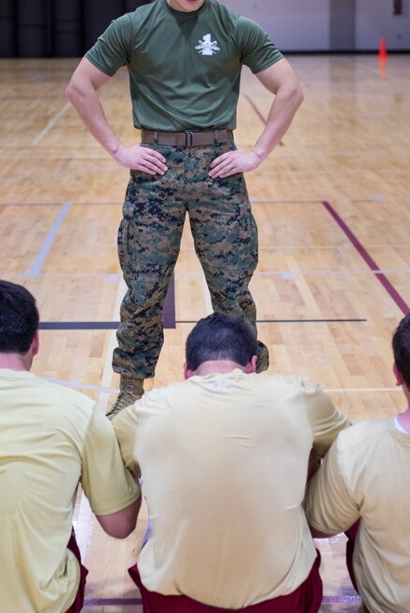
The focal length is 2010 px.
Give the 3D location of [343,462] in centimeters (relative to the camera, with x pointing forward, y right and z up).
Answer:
(534, 37, -42)

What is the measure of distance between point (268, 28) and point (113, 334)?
40.8 meters

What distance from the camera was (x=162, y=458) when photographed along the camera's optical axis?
5182 mm

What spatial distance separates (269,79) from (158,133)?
0.49 meters

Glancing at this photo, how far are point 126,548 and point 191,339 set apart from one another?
4.71ft

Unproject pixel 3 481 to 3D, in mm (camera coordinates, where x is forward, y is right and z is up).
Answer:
(5076, -509, -442)

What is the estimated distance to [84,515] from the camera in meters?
7.16

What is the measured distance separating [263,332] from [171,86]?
12.1ft

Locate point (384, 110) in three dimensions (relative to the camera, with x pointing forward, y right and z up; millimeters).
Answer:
(28920, 2578, 2826)

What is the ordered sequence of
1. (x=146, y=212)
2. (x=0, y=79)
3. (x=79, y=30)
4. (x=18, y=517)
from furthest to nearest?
(x=79, y=30) > (x=0, y=79) > (x=146, y=212) > (x=18, y=517)

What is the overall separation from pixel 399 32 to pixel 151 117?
44.4 meters

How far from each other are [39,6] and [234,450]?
44293 millimetres

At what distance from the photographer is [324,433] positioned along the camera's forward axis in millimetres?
5609

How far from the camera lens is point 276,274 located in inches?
522

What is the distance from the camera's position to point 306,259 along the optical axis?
14.0m

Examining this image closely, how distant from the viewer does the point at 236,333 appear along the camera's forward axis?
5430 millimetres

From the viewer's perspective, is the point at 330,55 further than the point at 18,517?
Yes

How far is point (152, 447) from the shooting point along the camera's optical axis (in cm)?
521

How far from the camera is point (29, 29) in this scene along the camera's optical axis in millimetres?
48590

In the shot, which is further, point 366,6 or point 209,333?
point 366,6

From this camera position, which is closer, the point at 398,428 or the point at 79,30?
the point at 398,428

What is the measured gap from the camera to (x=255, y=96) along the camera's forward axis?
3400 cm

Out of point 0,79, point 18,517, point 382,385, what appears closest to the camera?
point 18,517
